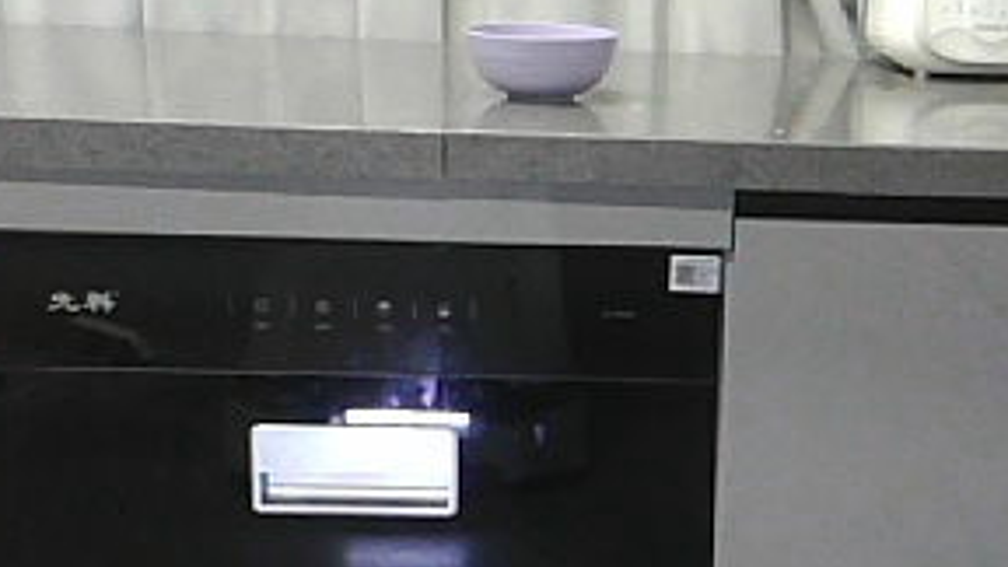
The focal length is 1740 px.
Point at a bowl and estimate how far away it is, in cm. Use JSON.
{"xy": [537, 61], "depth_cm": 146.0}
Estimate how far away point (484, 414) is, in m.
1.42
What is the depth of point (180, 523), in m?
1.43
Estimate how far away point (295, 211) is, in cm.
135.1
